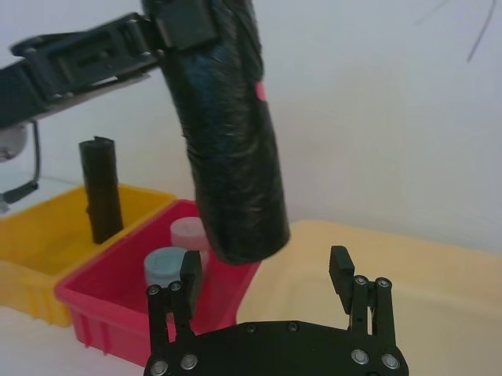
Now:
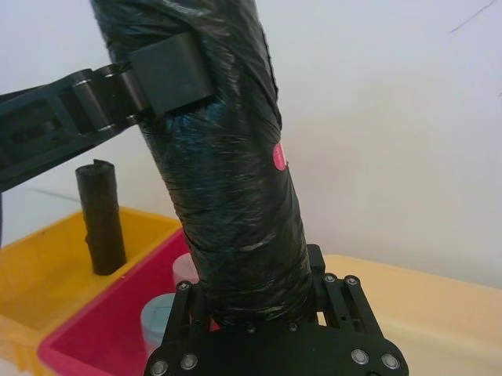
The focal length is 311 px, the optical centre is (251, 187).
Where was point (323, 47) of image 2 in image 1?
[305, 34]
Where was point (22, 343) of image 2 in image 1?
[39, 285]
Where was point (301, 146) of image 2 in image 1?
[286, 125]
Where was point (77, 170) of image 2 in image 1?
[80, 144]
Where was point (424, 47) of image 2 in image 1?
[393, 35]
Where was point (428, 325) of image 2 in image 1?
[396, 280]
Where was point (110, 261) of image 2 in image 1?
[108, 228]
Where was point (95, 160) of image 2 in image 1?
[96, 137]
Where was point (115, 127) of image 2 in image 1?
[152, 55]
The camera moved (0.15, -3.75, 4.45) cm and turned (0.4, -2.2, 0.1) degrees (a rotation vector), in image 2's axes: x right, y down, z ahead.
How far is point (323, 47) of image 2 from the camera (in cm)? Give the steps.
Same point in image 1: (305, 34)
Lens distortion: small
Corrected for the turn = (305, 34) rotated by (-0.4, 2.2, -0.1) degrees = (317, 35)
Disparity in y = 35 - 47 = -12 px
Pixels from centre = 35 - 187 = -152 px
Depth = (focal length * move down - pixels from centre * move ahead) / disparity = (311 * (-3.75) - (-152) * 4.45) / (-12) = (-1166.25 - (-676.4)) / (-12) = -489.85 / (-12) = 40.8 cm
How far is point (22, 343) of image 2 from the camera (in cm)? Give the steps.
Same point in image 1: (39, 285)
Lens distortion: small
Corrected for the turn = (39, 285) rotated by (-0.4, 2.2, -0.1) degrees = (56, 285)
Disparity in y = 285 - 343 = -58 px
Pixels from centre = 285 - 187 = 98 px
Depth = (focal length * move down - pixels from centre * move ahead) / disparity = (311 * (-3.75) - 98 * 4.45) / (-58) = (-1166.25 - 436.1) / (-58) = -1602.35 / (-58) = 27.6 cm
